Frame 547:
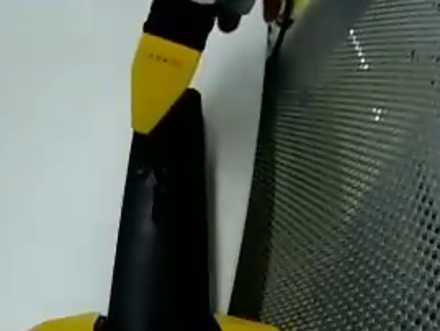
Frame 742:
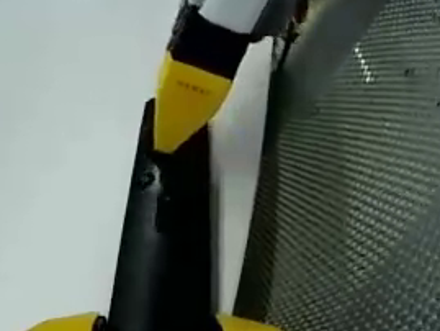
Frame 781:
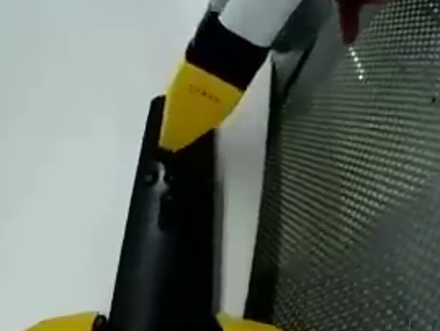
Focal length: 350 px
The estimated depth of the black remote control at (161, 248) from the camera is fourteen centimetres.
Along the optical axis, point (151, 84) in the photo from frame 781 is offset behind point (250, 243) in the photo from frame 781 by eight centimetres.
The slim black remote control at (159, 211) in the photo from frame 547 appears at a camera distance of fourteen centimetres.
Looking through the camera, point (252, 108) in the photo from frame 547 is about twenty-two centimetres away.
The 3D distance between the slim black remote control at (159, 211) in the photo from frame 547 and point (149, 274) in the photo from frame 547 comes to three centimetres.
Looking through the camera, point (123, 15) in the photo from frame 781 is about thirty-one centimetres away.
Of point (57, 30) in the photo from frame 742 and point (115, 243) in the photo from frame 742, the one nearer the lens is point (115, 243) in the photo from frame 742.
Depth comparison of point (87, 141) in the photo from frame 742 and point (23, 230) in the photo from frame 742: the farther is point (87, 141) in the photo from frame 742.
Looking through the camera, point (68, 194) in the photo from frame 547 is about sixteen centimetres away.
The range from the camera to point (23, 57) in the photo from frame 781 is twenty-five centimetres.
